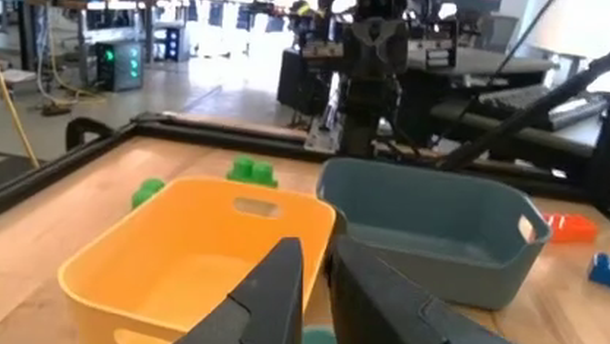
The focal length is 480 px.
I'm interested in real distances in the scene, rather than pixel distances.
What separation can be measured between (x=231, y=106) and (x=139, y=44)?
133.7 centimetres

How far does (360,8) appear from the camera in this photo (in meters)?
0.582

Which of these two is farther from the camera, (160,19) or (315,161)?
(160,19)

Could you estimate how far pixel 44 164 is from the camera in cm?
56.5

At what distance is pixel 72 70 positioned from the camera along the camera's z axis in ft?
15.551

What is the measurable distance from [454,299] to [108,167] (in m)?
0.467

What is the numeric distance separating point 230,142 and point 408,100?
1.443 ft

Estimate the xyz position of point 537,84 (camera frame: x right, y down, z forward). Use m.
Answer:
(0.600, -0.227, 1.270)

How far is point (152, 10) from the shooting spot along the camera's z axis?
493.8 cm

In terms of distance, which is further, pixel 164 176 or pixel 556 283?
pixel 164 176

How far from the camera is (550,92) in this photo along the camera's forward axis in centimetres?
70.7

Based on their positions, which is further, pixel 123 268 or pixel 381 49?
pixel 381 49

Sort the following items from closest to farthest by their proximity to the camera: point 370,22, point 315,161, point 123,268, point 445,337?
point 445,337, point 123,268, point 370,22, point 315,161

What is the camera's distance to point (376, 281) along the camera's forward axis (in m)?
0.081

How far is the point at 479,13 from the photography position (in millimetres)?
1418

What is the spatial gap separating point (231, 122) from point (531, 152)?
534 mm

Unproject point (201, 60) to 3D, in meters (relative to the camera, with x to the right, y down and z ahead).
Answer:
(-1.194, -1.269, 5.368)

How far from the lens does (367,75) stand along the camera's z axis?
54.4 cm

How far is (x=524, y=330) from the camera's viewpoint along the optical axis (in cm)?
41.2

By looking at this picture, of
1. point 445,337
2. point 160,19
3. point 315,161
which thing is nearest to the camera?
point 445,337

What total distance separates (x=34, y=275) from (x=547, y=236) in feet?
1.425

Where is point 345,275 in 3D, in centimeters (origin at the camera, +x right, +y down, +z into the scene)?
(0.7, 1.9, 8.8)

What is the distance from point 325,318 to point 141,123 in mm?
529
